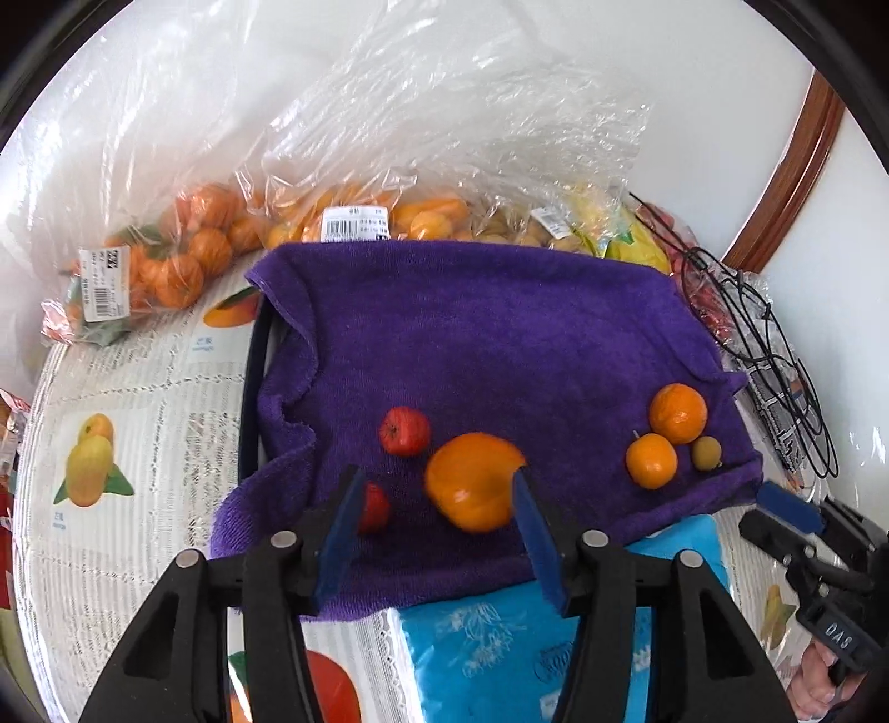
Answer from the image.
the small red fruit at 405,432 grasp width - 2.5 centimetres
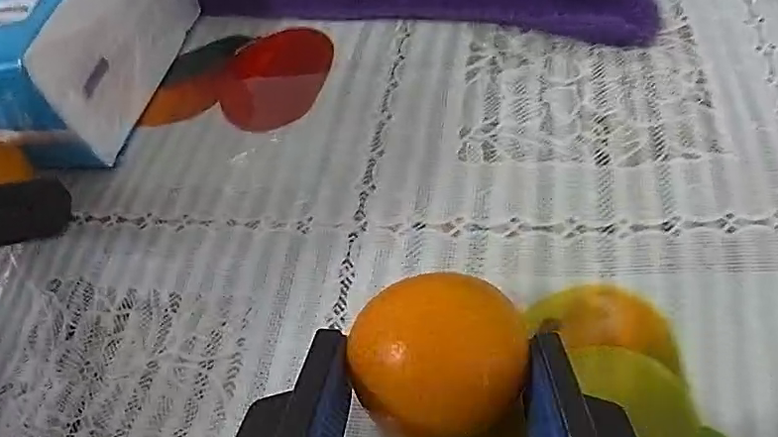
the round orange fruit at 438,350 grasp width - 3.3 centimetres
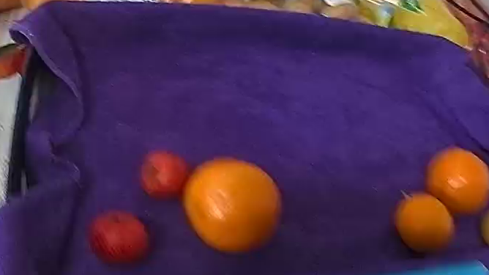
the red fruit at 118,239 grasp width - 2.7 centimetres
